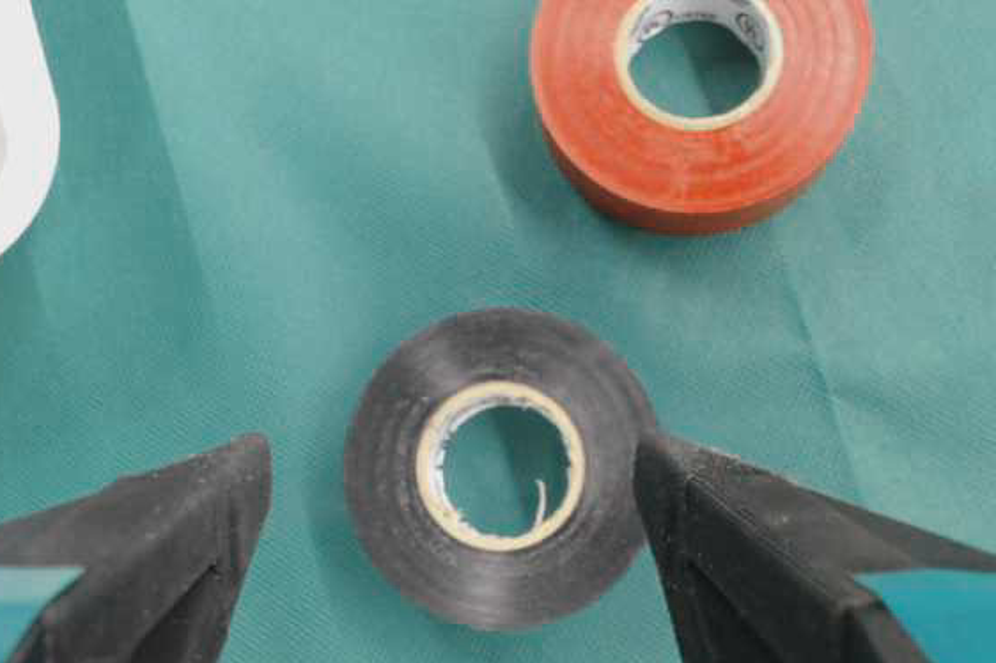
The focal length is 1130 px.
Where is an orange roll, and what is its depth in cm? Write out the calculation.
Location: (571, 105)
Endpoints: (541, 117), (855, 117)
Span in the image = 855 - 541 = 314 px
True span ~ 6.7 cm
Depth = focal length * true span / span in the image = 1130 * 6.7 / 314 = 24.1 cm
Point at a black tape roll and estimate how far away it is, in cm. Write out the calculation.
Location: (394, 479)
Endpoints: (479, 628), (513, 311)
Span in the image = sqrt((513 - 479)**2 + (628 - 311)**2) = 319 px
True span ~ 6.9 cm
Depth = focal length * true span / span in the image = 1130 * 6.9 / 319 = 24.4 cm
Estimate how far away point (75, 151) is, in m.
0.288
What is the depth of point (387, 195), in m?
0.275
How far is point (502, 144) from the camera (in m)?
0.272
